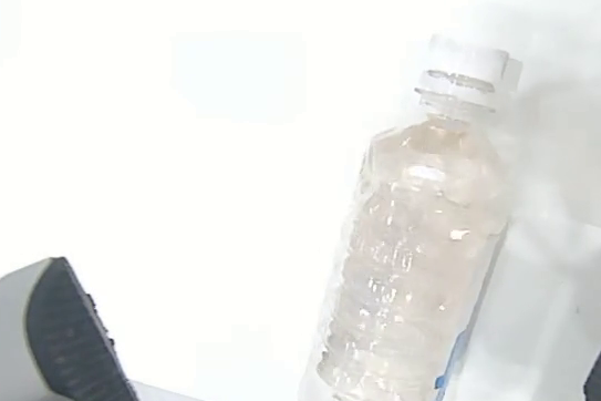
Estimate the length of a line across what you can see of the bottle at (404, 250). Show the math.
Real size ≈ 5.8 cm
Edge pixels: (345, 234), (486, 273)
Size in pixels = sqrt((486 - 345)^2 + (273 - 234)^2) = 146 px
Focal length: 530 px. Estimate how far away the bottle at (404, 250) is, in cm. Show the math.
Depth = focal length * real size / size in pixels = 530 * 5.8 / 146 = 21.1 cm
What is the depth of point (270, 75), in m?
0.248
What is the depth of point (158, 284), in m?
0.309
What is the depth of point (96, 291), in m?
0.324
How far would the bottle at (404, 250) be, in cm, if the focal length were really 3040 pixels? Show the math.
Depth = focal length * real size / size in pixels = 3040 * 5.8 / 146 = 120.8 cm
